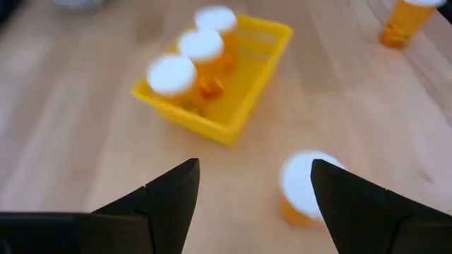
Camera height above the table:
212 millimeters.
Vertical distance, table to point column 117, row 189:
0 millimeters.
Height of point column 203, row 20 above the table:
69 millimeters.
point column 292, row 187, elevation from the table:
60 millimeters.
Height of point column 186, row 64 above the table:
74 millimeters.
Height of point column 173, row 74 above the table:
73 millimeters.
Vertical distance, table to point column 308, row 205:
60 millimeters.
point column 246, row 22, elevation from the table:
55 millimeters.
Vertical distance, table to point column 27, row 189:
0 millimeters.
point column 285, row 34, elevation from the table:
53 millimeters.
